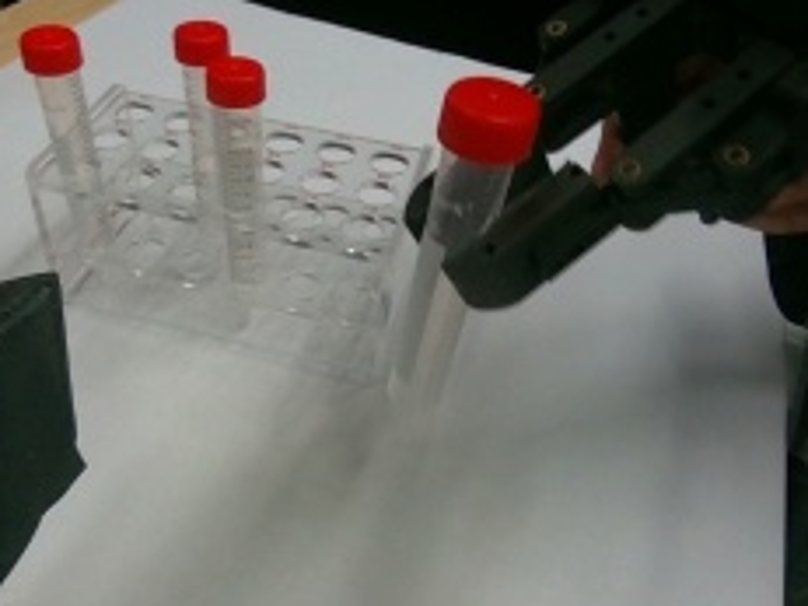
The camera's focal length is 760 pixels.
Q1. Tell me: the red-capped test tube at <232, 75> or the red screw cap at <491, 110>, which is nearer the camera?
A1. red screw cap

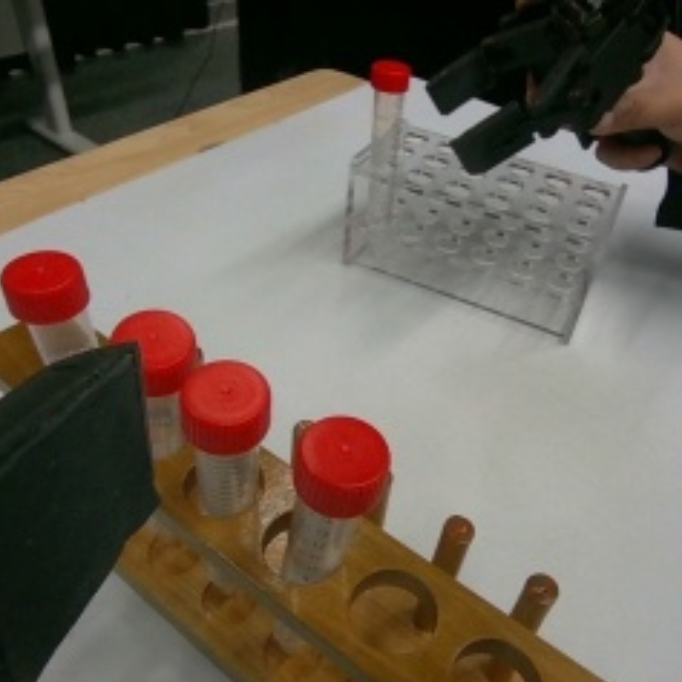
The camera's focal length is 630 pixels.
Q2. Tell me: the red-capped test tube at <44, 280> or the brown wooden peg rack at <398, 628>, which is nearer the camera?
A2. red-capped test tube

